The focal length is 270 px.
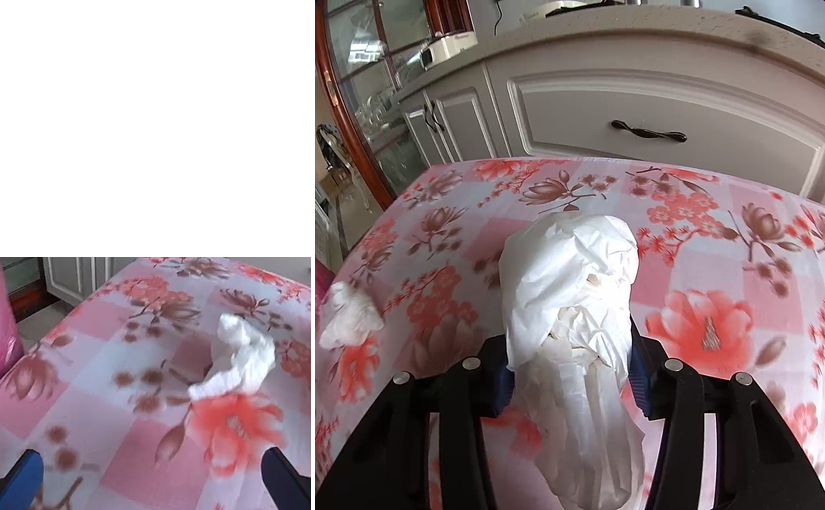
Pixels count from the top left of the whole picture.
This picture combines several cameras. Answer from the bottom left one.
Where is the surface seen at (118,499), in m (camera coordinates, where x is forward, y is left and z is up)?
(0.140, 0.021, -0.066)

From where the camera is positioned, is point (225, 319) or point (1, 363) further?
point (1, 363)

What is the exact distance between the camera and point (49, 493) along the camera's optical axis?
0.448 feet

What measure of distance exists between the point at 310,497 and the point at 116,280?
0.993 ft

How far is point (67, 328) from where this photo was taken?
0.774ft

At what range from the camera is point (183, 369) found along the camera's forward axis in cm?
21.2

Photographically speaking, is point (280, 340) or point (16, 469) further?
point (280, 340)

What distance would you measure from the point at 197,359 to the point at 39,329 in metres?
1.152

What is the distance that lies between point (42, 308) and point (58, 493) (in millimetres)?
1360

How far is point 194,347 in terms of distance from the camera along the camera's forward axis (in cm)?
23.1

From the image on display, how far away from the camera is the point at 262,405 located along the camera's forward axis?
193mm

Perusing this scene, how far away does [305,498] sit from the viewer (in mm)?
72

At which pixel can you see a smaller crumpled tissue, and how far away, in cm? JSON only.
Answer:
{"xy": [240, 361], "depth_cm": 17.1}

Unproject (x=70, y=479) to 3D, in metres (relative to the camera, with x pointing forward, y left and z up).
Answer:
(0.145, 0.050, -0.057)

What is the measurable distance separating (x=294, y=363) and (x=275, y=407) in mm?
66

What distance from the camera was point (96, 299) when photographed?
0.897 feet

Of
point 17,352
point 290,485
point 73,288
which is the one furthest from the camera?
point 73,288

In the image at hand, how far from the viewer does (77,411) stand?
177 mm
